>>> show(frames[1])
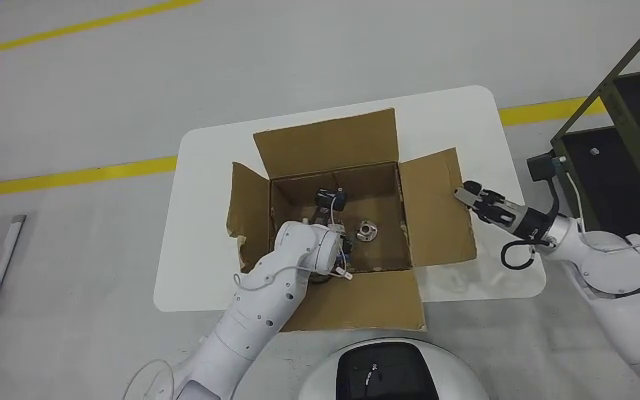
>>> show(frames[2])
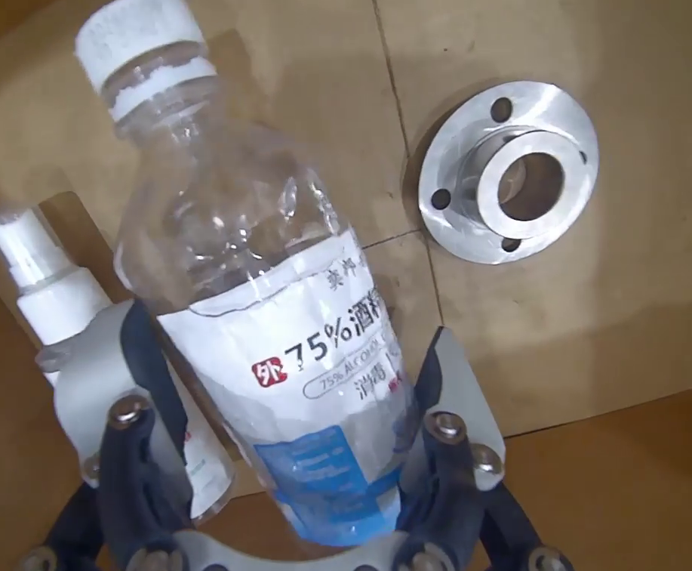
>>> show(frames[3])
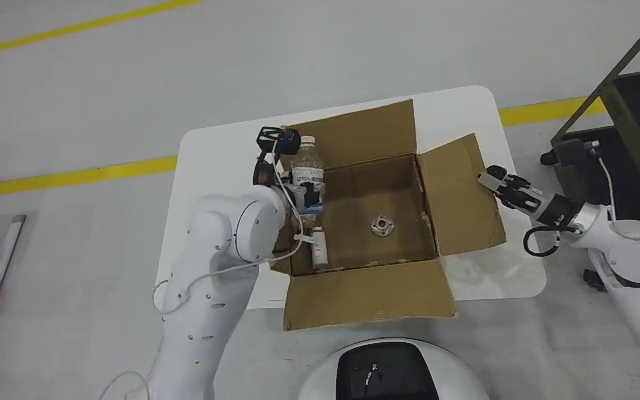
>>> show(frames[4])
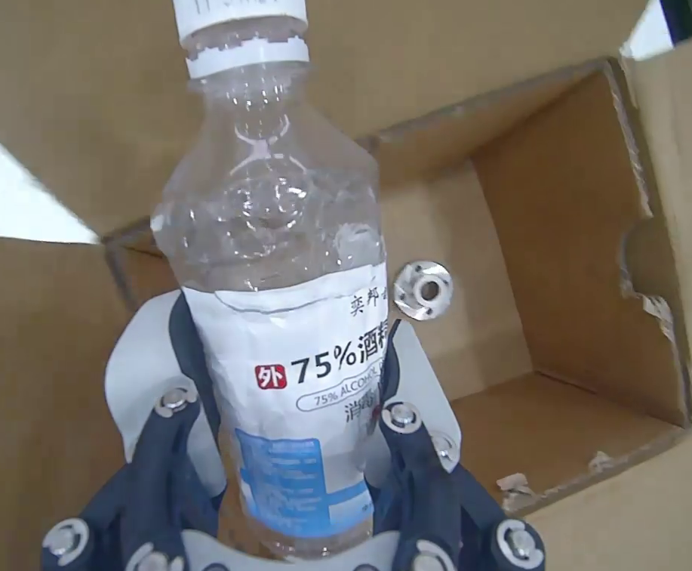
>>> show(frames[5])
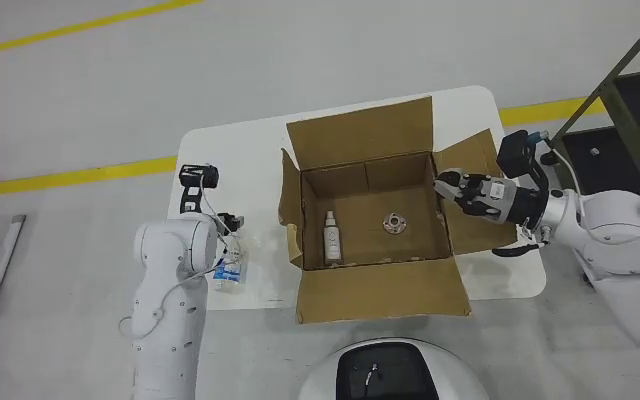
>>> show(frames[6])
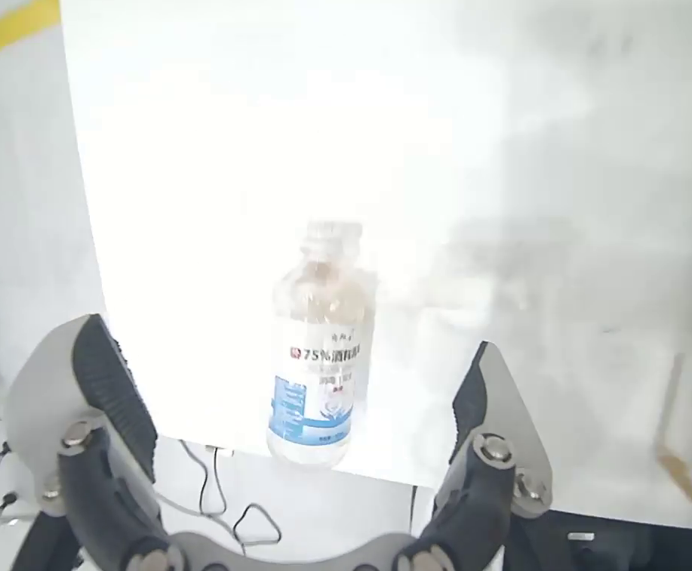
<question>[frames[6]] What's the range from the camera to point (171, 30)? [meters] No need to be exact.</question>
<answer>0.27 m</answer>
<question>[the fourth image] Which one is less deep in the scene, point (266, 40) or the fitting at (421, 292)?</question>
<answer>point (266, 40)</answer>
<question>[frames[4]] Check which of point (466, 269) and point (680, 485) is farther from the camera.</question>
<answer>point (466, 269)</answer>
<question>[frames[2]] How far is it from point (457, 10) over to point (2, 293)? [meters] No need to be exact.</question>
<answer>0.24 m</answer>
